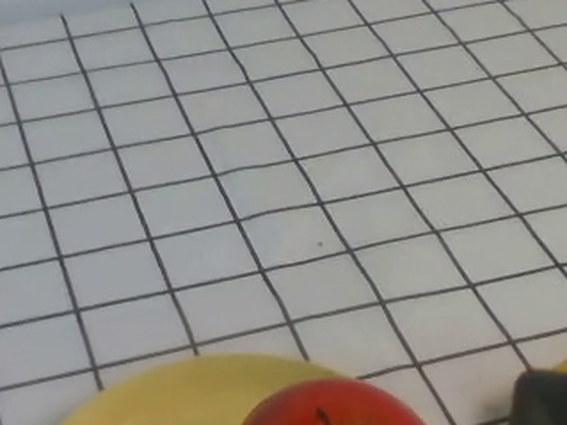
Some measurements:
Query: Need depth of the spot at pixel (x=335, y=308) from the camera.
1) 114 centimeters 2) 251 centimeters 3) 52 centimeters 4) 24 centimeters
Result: 3)
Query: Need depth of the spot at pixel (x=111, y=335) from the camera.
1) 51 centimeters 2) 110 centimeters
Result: 1)
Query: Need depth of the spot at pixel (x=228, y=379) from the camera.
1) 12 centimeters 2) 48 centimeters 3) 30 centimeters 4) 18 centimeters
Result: 2)
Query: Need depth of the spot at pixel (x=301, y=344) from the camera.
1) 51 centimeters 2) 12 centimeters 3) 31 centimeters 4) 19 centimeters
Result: 1)
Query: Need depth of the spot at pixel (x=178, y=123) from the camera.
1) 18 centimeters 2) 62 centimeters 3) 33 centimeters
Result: 2)
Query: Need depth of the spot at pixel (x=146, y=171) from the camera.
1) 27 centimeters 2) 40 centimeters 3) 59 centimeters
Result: 3)
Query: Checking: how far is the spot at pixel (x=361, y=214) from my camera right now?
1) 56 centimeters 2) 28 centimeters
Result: 1)
